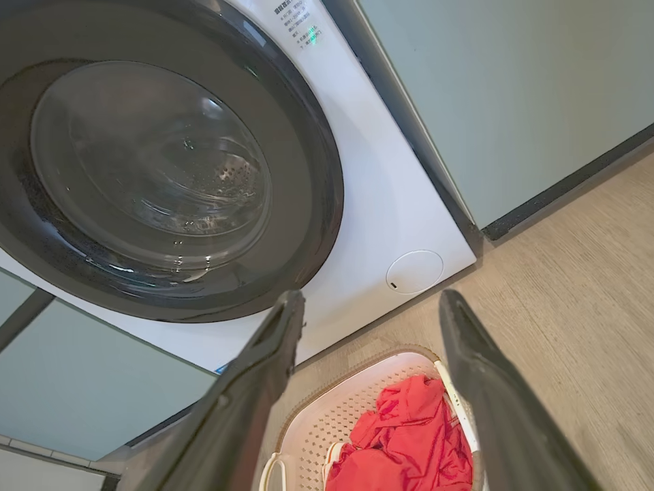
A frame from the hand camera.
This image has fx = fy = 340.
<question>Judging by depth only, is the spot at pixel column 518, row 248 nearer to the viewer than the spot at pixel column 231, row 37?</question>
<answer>No.</answer>
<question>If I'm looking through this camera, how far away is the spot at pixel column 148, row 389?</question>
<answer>79.0 cm.</answer>
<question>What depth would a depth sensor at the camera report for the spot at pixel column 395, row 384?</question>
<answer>50.3 cm.</answer>
